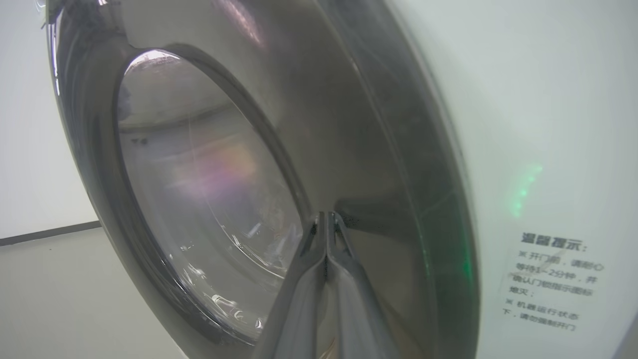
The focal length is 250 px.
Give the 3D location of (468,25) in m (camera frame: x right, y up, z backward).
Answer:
(0.051, 0.052, -0.081)

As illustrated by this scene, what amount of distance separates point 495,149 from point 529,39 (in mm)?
37

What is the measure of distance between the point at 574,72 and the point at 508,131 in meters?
0.024

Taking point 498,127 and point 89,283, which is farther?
point 89,283

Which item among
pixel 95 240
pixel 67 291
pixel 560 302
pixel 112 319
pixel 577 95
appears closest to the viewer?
pixel 577 95

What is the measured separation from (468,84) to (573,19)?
3.2 centimetres

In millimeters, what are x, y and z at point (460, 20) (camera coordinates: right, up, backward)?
(48, 54, -81)

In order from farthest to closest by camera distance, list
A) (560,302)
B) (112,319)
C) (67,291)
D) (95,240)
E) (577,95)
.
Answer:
(95,240)
(67,291)
(112,319)
(560,302)
(577,95)

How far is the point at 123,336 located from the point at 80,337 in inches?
5.63

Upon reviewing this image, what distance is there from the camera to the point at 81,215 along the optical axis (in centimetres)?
129.8

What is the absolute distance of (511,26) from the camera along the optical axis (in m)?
0.075

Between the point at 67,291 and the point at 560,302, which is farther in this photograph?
the point at 67,291

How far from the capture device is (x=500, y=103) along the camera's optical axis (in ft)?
0.274

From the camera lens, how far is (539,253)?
92mm

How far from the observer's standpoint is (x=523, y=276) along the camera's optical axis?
9.8 cm

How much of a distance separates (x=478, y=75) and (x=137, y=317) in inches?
38.91

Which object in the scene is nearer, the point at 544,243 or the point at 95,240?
the point at 544,243

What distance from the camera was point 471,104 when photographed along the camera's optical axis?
0.088 metres

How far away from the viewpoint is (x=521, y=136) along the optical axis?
84 mm

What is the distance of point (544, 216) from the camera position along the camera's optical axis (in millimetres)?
88

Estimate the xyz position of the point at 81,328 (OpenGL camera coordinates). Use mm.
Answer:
(-705, -451, -687)

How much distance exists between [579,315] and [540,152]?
70 mm

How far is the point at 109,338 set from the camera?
65.5 cm
